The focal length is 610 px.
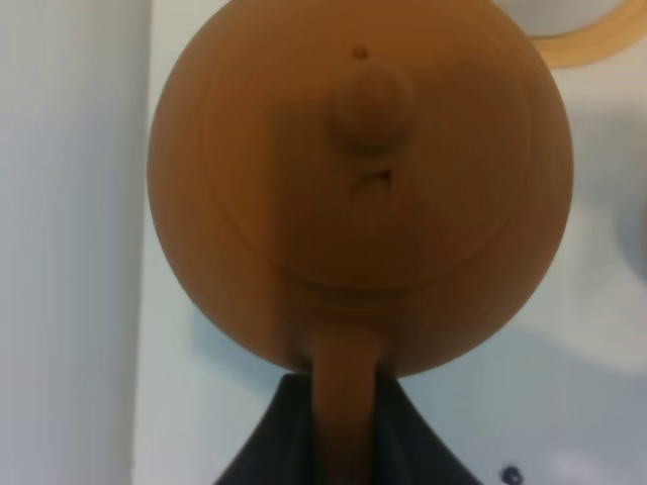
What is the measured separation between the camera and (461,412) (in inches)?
8.94

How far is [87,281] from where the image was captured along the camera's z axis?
31.8 cm

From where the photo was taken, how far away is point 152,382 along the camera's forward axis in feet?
1.024

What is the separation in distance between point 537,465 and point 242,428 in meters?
0.131

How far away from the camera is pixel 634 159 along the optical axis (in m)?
0.193

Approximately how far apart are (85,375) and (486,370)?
205mm

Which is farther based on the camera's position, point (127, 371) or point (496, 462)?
point (127, 371)

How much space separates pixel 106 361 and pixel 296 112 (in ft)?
0.858

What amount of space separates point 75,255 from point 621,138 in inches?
10.04

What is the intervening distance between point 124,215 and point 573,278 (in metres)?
0.224

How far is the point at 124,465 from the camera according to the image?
319 millimetres

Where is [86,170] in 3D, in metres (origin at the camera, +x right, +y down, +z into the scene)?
(-0.123, -0.037, 0.321)

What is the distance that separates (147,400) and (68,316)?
58 millimetres

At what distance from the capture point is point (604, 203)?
19.8cm

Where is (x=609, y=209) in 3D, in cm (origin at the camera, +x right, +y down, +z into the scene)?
(9.1, -1.0, 19.7)

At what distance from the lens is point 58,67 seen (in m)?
0.313

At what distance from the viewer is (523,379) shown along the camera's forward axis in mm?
215

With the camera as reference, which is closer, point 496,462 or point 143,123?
point 496,462

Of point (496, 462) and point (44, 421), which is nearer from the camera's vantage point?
point (496, 462)

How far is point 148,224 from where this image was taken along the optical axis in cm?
31.6

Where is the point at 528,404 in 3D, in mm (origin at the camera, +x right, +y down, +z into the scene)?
(71, 57, 214)
